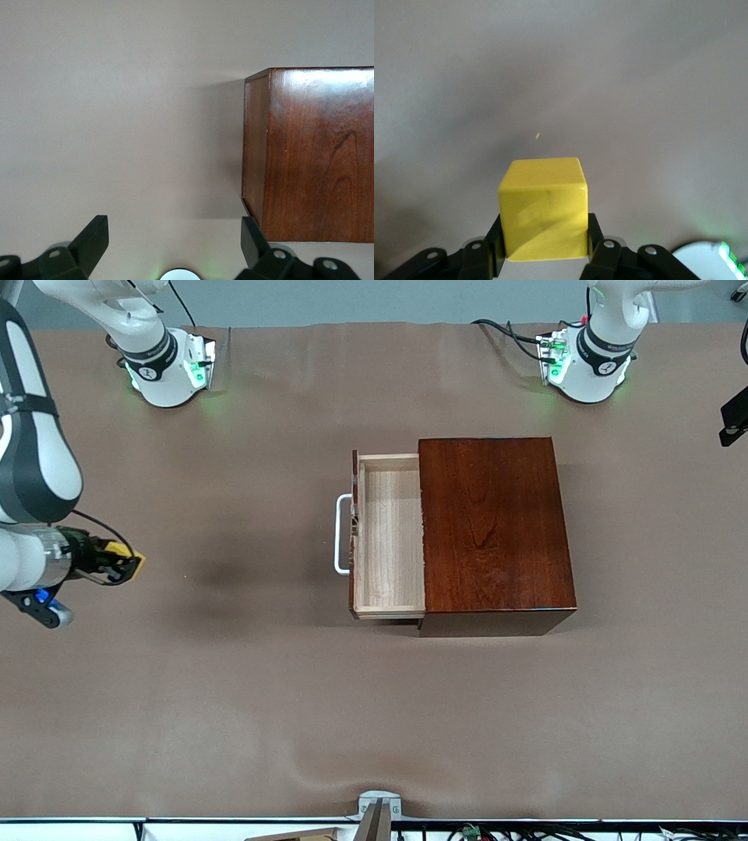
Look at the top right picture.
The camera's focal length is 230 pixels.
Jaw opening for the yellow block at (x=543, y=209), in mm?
48 millimeters.
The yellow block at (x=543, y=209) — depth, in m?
0.124 meters.
